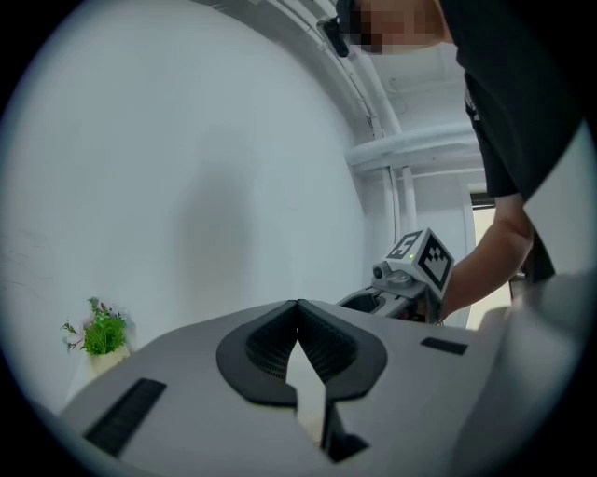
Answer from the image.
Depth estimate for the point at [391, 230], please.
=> It's 1.093 m away.
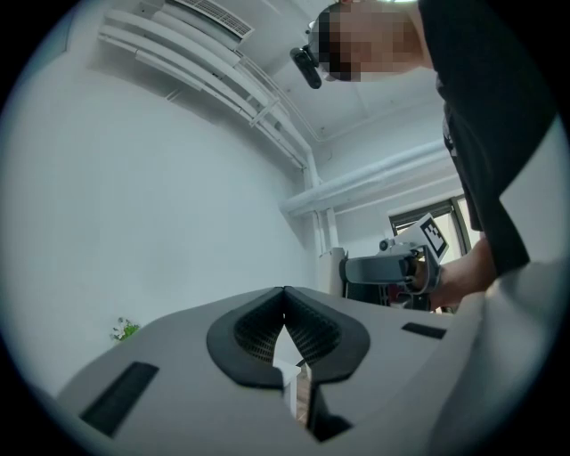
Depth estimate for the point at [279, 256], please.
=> It's 1.382 m away.
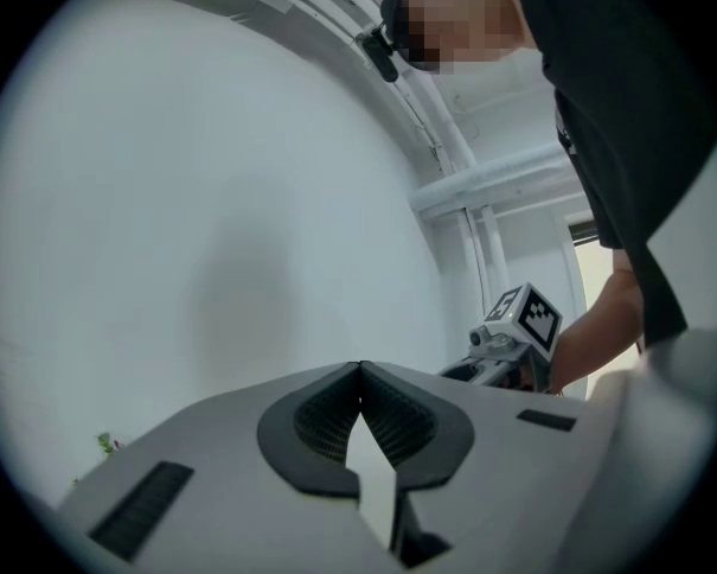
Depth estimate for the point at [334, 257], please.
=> It's 0.565 m away.
